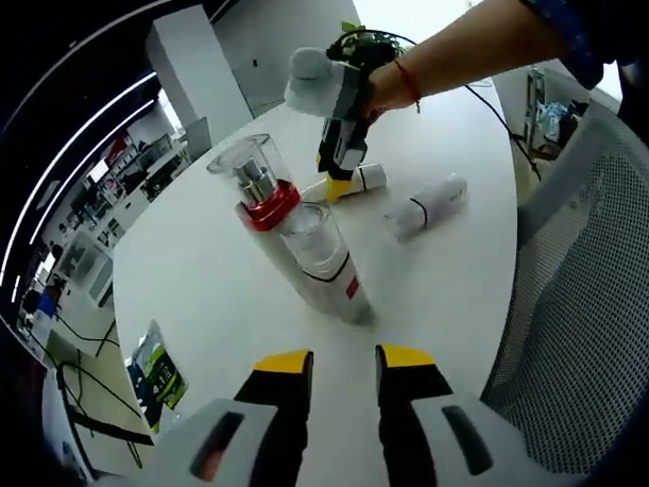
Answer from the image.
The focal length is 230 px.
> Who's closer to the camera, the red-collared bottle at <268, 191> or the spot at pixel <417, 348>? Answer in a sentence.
The red-collared bottle at <268, 191> is in front.
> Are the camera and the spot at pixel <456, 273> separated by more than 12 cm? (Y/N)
Y
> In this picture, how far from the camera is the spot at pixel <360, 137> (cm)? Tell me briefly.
Estimated at 23.5 cm.
